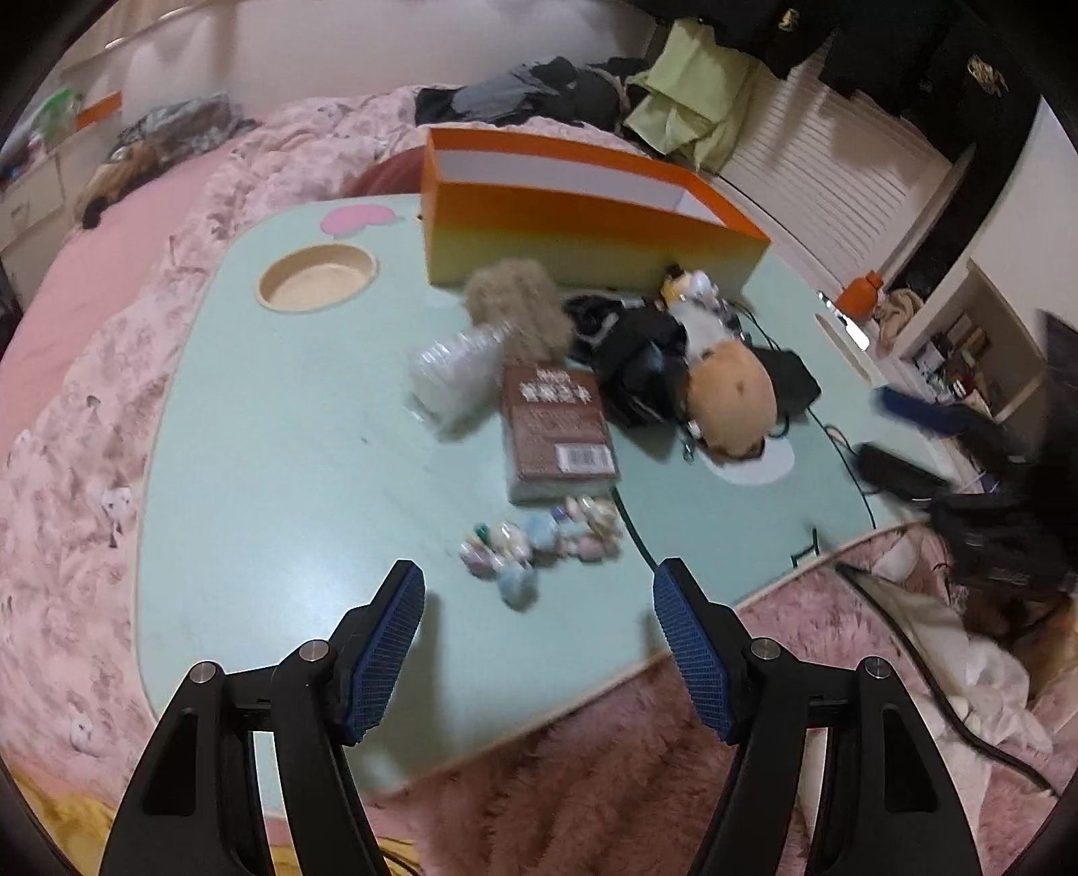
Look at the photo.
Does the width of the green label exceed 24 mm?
No green label visible.
Does this frame include the brown book?
Yes.
Is there an orange container in view?
Yes.
